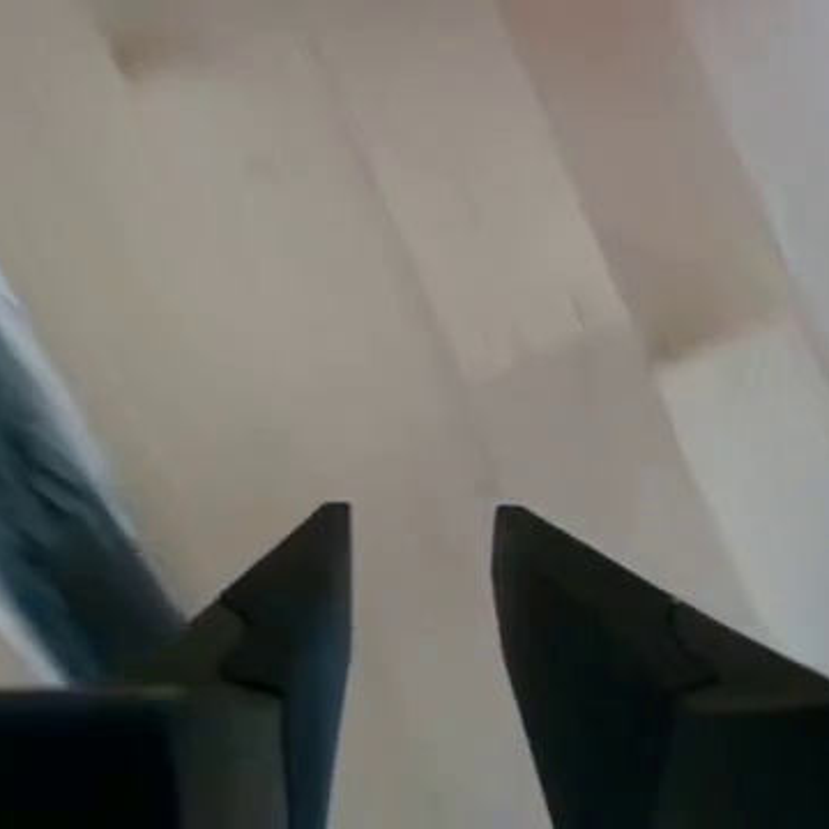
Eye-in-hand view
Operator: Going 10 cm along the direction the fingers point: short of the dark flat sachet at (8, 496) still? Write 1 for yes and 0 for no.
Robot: 0
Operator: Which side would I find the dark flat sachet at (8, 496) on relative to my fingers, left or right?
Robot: Left
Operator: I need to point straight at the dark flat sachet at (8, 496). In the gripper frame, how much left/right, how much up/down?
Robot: 9.1 cm left, 2.2 cm down
